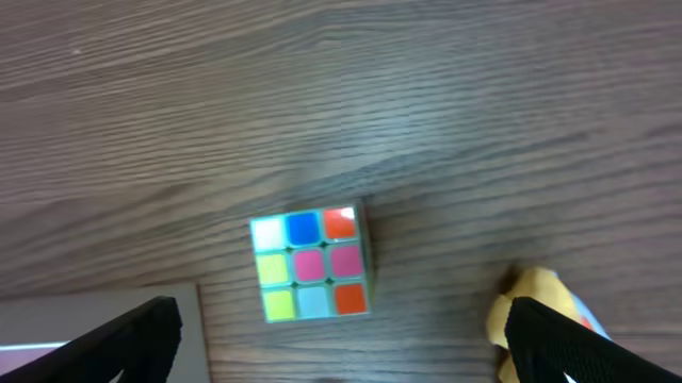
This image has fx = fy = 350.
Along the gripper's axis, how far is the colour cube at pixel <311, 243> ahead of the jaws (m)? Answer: Close to 0.077 m.
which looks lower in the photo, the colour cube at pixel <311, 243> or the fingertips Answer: In the photo, the fingertips appear lower than the colour cube at pixel <311, 243>.
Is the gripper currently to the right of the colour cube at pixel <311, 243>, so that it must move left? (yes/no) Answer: Yes.
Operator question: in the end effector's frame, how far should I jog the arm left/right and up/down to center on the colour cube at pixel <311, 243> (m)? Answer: Shift 0.014 m left and 0.026 m down.
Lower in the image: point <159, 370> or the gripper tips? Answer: Point <159, 370> is lower in the image.
